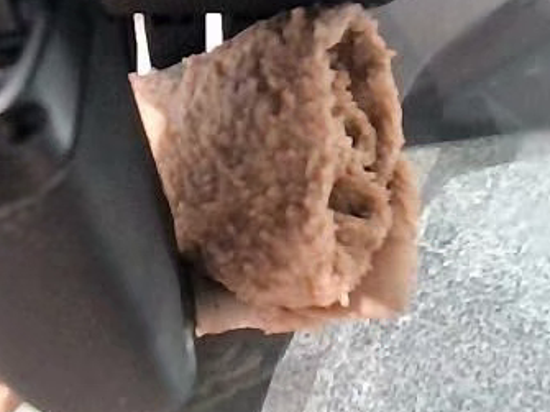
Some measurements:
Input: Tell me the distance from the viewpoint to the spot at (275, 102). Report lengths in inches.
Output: Around 2.9 inches.
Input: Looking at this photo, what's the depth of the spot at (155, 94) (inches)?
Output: Around 3.6 inches.
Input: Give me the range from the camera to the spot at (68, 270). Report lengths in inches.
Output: Around 2.5 inches.
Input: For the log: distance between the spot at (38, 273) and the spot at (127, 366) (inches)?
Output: Around 1.0 inches.
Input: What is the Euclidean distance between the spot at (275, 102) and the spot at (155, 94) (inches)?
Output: Around 1.2 inches.
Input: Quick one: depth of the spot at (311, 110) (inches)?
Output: Around 2.8 inches.
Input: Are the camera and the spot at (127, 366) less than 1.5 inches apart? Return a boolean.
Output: False
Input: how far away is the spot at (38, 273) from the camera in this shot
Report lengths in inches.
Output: Around 2.5 inches.
